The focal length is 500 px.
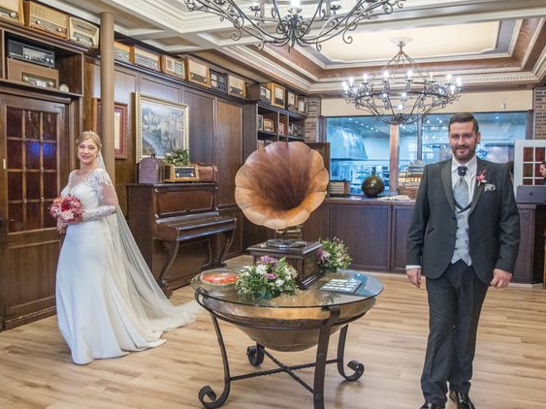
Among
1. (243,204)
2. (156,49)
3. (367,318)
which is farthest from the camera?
(156,49)

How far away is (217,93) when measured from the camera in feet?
22.0

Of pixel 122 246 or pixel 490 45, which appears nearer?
pixel 122 246

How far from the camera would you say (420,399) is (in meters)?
2.69

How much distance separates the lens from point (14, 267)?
13.0 feet

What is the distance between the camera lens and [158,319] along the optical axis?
157 inches

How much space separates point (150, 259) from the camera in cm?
499

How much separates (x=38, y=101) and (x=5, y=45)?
47cm

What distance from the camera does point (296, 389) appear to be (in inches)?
112

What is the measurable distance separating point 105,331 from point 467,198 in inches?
95.7

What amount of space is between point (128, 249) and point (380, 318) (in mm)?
2180

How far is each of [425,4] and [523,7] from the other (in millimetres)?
981

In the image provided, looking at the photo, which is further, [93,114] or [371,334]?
[93,114]

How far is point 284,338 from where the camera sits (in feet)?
8.06

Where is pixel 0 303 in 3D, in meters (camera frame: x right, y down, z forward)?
(-2.09, 0.76, 3.84)

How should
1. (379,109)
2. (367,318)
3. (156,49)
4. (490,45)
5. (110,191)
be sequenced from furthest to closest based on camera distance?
(379,109) → (490,45) → (156,49) → (367,318) → (110,191)

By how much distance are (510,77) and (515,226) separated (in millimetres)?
6470

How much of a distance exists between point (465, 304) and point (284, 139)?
21.4 ft

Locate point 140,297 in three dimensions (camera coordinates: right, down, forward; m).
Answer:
(-1.04, 0.73, 3.92)

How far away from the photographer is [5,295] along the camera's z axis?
12.7 feet

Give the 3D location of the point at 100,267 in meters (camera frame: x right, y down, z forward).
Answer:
(-1.18, 0.43, 3.40)

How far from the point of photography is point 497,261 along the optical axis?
2.36 m

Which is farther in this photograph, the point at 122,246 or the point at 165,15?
the point at 165,15
